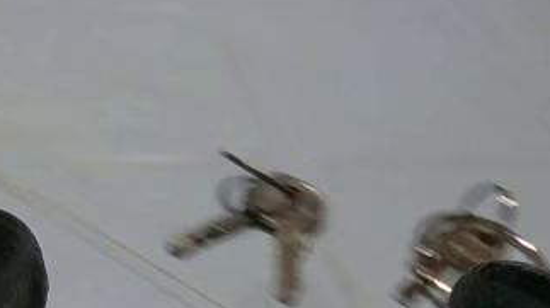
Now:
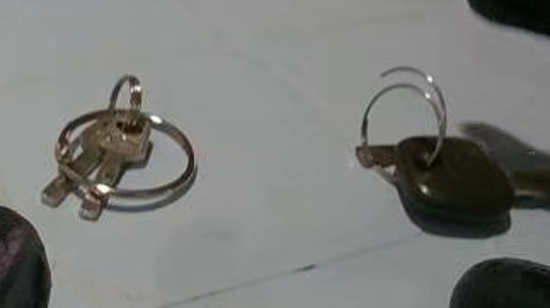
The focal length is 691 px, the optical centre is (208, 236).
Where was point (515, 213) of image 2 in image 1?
out of view
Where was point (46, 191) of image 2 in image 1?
[400, 288]
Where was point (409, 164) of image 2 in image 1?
out of view
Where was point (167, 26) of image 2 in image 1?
[520, 131]
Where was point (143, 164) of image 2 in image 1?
hidden
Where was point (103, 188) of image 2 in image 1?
hidden
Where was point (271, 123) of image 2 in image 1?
out of view
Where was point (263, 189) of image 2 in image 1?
out of view
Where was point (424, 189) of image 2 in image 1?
out of view
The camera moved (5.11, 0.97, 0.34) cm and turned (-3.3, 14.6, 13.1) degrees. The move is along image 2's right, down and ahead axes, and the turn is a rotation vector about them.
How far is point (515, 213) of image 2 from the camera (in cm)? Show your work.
In image 1: out of view, so can't triangulate
Depth by eye: about 20.7 cm
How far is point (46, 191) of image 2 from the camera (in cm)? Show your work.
In image 1: (400, 288)
Lens distortion: small
With the camera's turn undone = (400, 288) rotated by (3.3, -14.6, -13.1) degrees = (222, 224)
Shift in x = 222 - 46 = 176 px
Pixels from centre = 222 - 208 = 14 px
Depth = (focal length * move right - pixels from centre * move ahead) / shift = (691 * 5.11 - 14 * 0.34) / 176 = (3531.01 - 4.76) / 176 = 3526.25 / 176 = 20.0 cm
